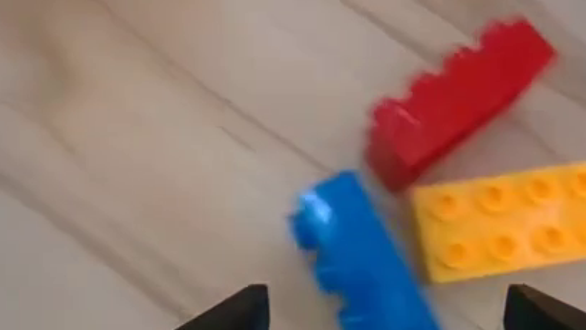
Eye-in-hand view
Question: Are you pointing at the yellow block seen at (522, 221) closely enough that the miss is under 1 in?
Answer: no

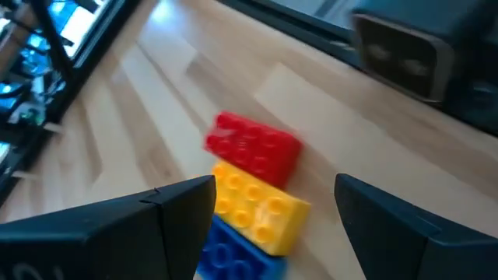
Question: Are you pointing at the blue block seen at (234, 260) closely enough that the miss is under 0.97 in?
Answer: no

